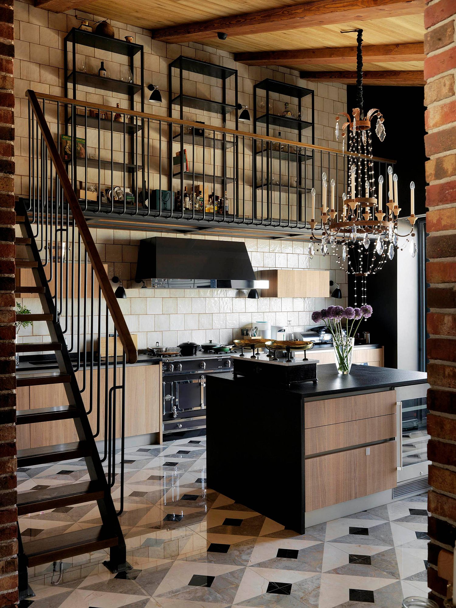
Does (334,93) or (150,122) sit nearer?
(150,122)

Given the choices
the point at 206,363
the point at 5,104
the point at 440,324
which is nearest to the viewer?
the point at 440,324

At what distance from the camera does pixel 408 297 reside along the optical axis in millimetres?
7734

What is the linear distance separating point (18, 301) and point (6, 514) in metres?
4.25

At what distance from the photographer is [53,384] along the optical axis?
5.30 m

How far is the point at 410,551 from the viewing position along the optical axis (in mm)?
3297

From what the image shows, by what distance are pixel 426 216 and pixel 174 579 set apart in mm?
2471

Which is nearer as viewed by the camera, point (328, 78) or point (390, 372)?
point (390, 372)

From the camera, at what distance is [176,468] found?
5.04 m

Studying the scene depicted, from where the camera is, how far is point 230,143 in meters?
7.43

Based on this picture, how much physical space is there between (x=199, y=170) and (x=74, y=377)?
4607 mm

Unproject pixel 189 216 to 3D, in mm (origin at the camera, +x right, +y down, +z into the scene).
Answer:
(-428, -965, 5801)

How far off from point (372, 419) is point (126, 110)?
3.89 metres

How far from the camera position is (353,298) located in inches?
336

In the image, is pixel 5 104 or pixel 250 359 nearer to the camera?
pixel 5 104

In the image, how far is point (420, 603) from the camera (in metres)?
1.33

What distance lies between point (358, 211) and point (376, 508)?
2297mm

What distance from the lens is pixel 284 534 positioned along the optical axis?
3545 mm

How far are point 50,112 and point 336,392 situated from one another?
4.73 meters

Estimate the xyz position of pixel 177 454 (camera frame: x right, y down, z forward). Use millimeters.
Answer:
(-537, 1586, 5543)

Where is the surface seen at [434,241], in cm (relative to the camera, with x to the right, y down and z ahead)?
(61, -19, 156)

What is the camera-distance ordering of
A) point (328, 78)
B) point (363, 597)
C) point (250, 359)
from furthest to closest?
point (328, 78)
point (250, 359)
point (363, 597)

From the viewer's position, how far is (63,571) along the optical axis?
3086mm
